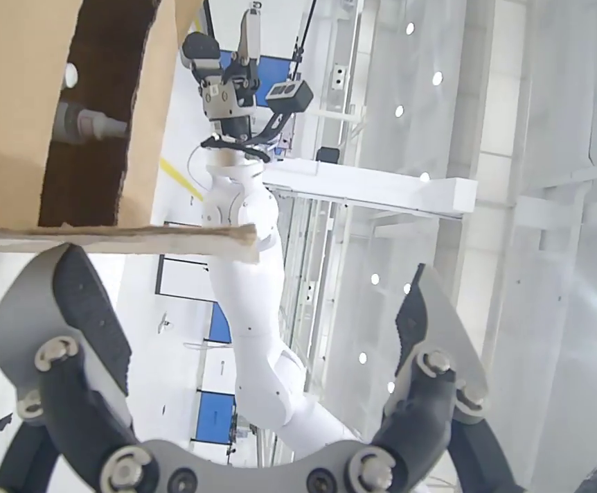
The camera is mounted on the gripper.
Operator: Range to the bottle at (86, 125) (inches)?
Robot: 11.2
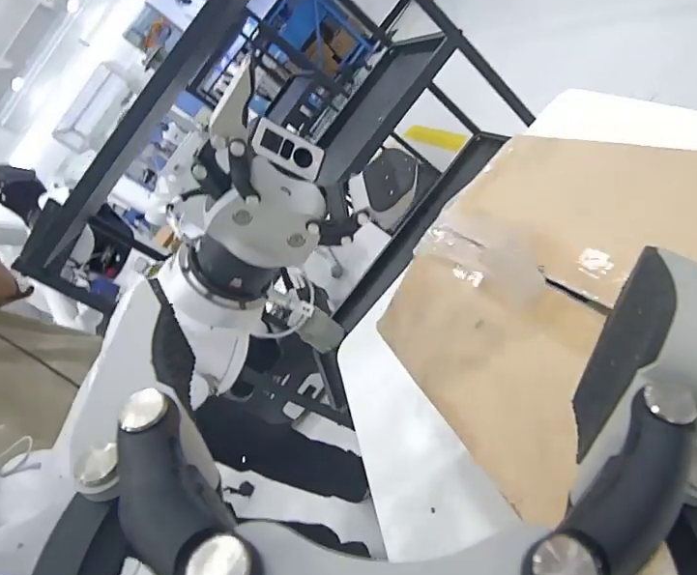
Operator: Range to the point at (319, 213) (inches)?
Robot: 12.4
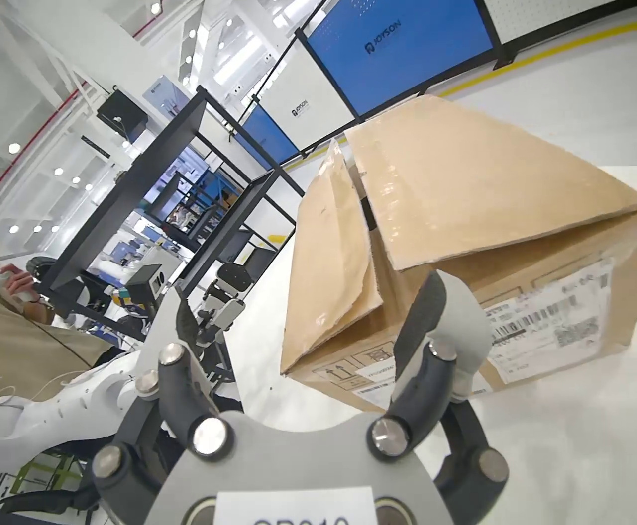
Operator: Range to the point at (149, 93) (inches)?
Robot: 123.2
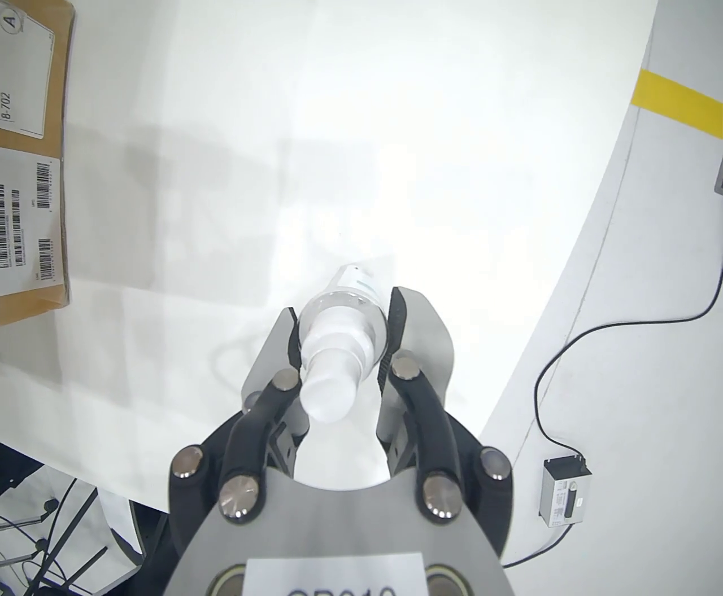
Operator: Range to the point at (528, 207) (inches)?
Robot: 7.3
